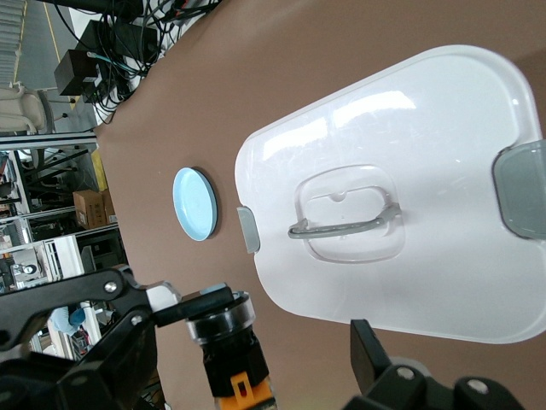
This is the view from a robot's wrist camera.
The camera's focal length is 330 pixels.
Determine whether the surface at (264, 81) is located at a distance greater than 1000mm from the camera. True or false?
false

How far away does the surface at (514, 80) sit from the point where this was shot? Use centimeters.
The depth is 21.9cm.

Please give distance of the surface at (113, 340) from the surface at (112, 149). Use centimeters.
Best guess: 121.6cm.

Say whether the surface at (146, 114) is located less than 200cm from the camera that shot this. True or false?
true

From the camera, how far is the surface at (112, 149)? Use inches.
The surface at (112, 149) sits about 47.9in away.

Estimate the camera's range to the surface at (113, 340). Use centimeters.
The surface at (113, 340) sits about 15.5cm away.

